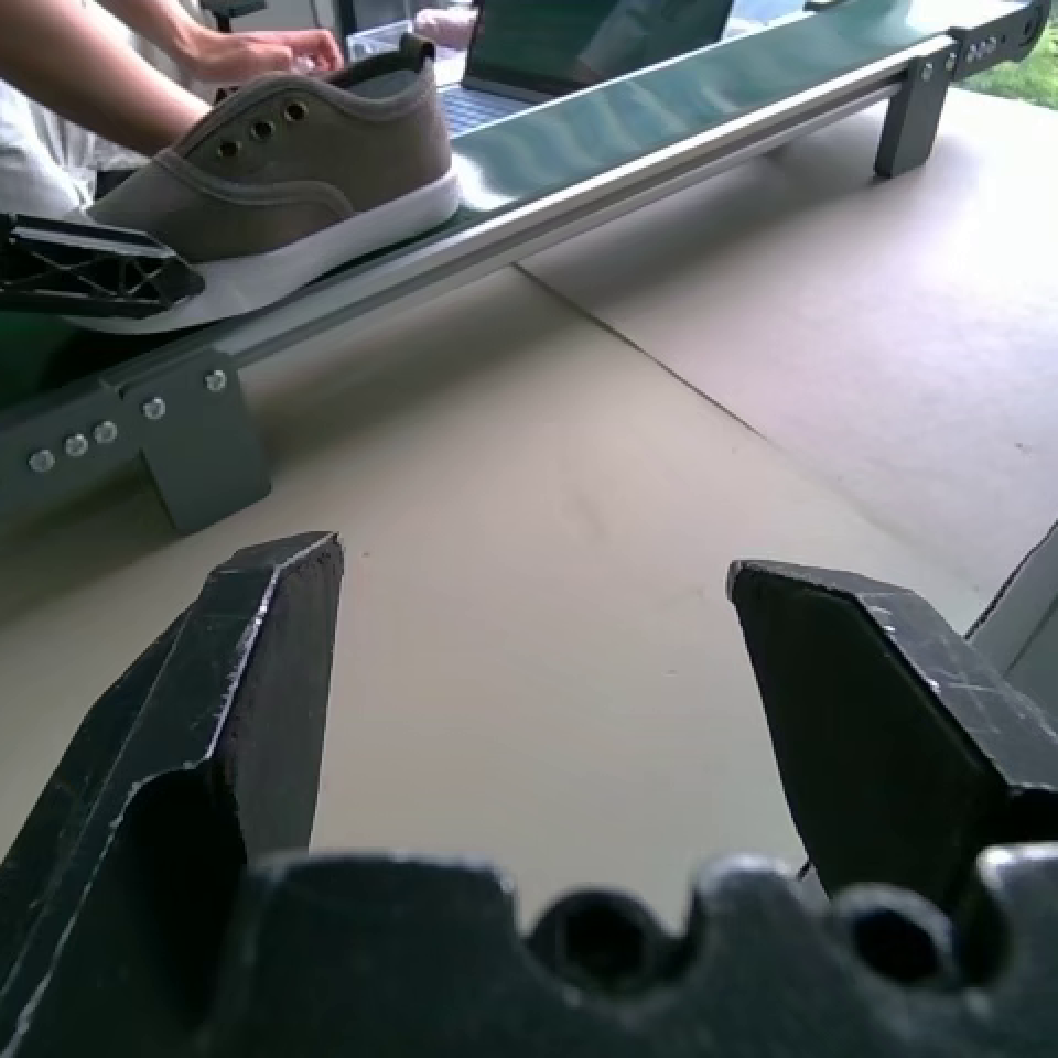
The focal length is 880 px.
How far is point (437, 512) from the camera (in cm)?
30.7
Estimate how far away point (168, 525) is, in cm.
31.5
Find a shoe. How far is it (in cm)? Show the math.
Pixel: (305, 175)
Edges: (217, 106), (301, 285)
Span in the image = √((301 - 217)² + (285 - 106)²) = 198 px
Physical span ≈ 6.1 cm
Distance = focal length · physical span / span in the image = 880 · 6.1 / 198 = 27.1 cm
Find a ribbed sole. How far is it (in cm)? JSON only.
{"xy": [243, 285], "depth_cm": 29.0}
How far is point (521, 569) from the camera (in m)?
0.28
